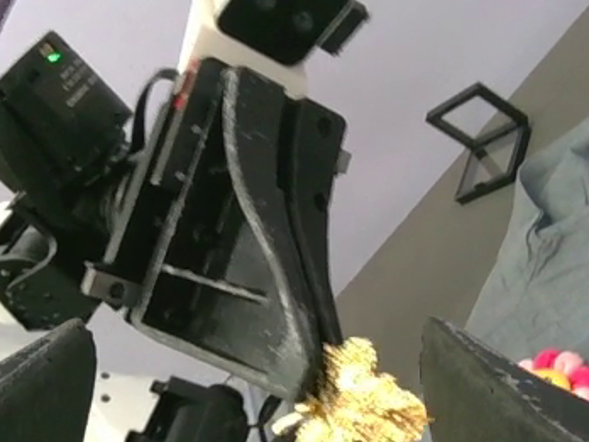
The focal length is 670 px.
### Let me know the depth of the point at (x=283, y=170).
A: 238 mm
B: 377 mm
A

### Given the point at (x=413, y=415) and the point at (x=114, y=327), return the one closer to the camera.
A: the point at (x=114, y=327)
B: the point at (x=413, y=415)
B

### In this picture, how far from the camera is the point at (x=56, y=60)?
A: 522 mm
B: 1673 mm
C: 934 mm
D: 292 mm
D

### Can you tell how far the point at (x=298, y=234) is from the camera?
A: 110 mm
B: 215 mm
B

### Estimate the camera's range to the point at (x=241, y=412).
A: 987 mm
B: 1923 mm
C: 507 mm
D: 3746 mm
C

